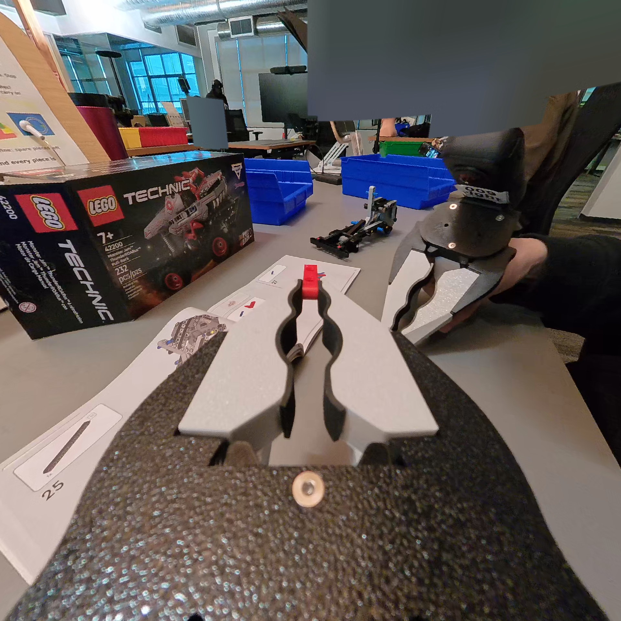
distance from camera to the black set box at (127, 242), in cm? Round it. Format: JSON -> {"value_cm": 26}
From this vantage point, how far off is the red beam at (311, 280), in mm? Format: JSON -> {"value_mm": 139}
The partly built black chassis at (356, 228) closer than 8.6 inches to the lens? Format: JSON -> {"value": false}
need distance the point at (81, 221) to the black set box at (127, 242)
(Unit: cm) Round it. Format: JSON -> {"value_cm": 4}
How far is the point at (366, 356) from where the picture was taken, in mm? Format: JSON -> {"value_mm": 86}
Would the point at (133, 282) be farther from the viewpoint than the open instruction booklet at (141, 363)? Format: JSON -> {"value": true}
